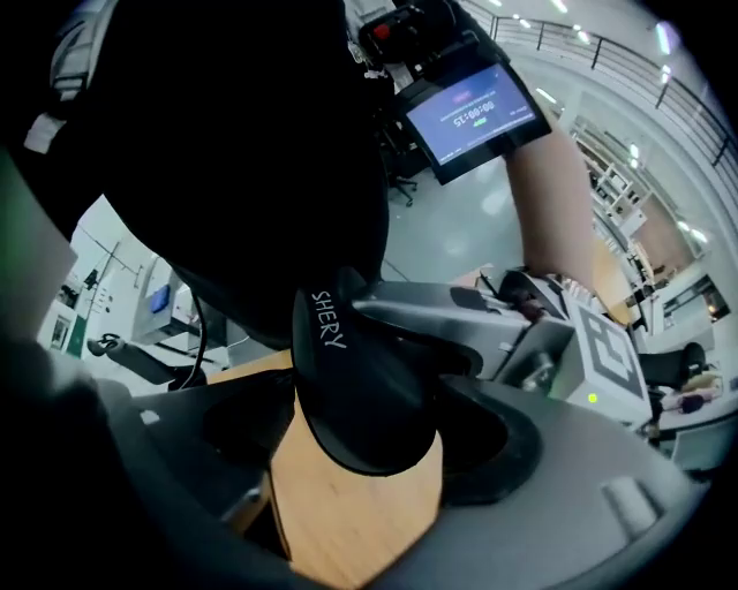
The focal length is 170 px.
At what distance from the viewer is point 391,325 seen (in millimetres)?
92

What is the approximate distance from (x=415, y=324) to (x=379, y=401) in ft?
0.153

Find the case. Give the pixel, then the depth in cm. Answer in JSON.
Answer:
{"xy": [358, 396], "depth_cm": 8.7}

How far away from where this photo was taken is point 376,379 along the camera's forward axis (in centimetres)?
9.1

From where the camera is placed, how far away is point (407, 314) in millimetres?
89

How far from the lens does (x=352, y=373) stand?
3.72 inches

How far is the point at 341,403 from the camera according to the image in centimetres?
8.6

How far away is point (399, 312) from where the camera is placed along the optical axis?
0.296 feet

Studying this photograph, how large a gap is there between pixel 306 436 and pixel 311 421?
39.1 cm

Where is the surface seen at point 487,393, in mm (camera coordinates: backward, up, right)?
(-64, -48, 56)

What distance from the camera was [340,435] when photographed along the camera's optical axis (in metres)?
0.081

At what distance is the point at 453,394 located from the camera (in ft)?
0.239

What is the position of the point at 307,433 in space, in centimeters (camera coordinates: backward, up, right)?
(-34.1, -34.9, -14.1)
